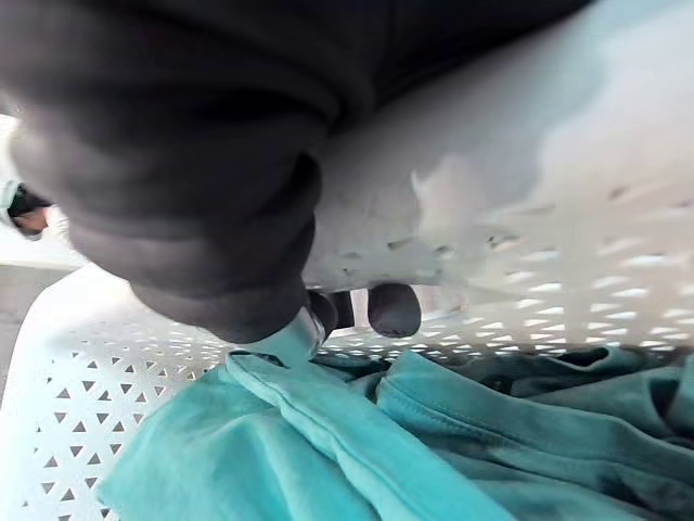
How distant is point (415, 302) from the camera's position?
116 millimetres

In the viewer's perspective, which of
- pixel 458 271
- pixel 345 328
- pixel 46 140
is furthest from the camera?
pixel 345 328

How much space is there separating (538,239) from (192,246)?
8.2 centimetres

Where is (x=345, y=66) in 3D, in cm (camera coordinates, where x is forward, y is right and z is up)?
(4.8, 0.1, 3.0)

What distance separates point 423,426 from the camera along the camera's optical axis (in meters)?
0.155

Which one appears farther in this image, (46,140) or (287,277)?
(287,277)

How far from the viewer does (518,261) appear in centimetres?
9.5

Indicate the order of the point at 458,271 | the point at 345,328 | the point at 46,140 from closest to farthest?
the point at 46,140
the point at 458,271
the point at 345,328

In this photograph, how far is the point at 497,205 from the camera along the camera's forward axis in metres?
0.071

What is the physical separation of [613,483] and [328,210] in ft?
0.516

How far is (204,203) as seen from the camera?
0.052 metres

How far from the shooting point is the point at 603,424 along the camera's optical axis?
0.431 ft

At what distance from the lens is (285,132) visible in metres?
0.052

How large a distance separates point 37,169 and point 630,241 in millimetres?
124

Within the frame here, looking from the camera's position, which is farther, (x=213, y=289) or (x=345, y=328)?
(x=345, y=328)

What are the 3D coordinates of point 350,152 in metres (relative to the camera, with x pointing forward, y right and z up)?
(0.070, 0.003, 0.026)

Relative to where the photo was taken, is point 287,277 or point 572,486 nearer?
point 287,277

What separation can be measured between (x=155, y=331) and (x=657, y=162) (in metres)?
0.211

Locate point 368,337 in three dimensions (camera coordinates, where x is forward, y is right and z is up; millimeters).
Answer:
(159, 14, -31)

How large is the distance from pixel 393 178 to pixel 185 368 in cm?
22.6

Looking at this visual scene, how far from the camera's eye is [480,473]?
0.135 m

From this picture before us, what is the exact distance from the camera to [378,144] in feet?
0.222

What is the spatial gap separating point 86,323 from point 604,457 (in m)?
0.262
